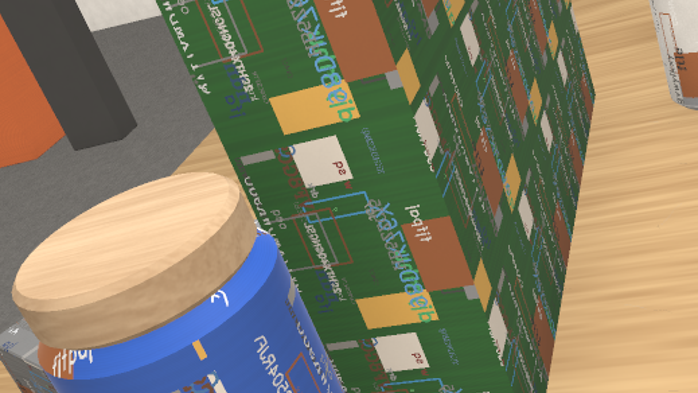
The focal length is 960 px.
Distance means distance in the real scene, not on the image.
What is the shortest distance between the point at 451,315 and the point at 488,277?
1.8 cm

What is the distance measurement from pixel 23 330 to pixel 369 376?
215 millimetres

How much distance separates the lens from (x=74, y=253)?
240 millimetres

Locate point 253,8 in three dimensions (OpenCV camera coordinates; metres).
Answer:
(-0.026, -0.051, 0.264)

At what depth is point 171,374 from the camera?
221 millimetres

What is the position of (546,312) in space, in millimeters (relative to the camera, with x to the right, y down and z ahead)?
(75, 44, 364)

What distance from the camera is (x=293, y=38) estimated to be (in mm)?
265

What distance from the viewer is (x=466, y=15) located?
1.094ft

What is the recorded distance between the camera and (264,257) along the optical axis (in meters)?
0.241

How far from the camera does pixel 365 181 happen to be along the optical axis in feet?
0.923

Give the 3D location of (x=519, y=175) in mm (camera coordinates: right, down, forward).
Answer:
(65, -8, 363)

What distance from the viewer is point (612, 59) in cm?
59.8

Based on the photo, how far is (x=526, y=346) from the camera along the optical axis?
1.081 feet

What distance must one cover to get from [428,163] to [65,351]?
0.111 m

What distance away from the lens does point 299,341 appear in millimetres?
244
